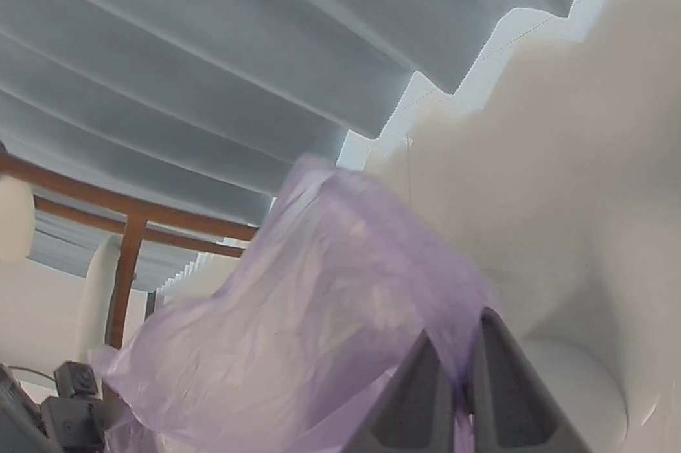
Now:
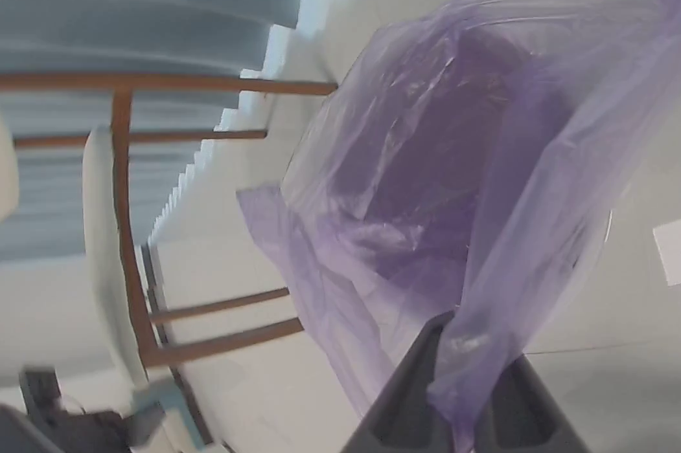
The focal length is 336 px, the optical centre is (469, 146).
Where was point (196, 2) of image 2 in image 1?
[233, 134]
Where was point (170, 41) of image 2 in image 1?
[207, 157]
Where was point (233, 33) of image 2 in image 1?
[266, 167]
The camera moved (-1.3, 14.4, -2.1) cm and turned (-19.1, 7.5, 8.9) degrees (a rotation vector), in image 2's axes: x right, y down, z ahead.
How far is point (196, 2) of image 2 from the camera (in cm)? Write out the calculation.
Same point in image 1: (233, 134)
Lens distortion: too large to triangulate
Estimated depth ≈ 47.1 cm
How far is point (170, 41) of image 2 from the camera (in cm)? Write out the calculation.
Same point in image 1: (207, 157)
Lens distortion: too large to triangulate
Estimated depth ≈ 52.4 cm
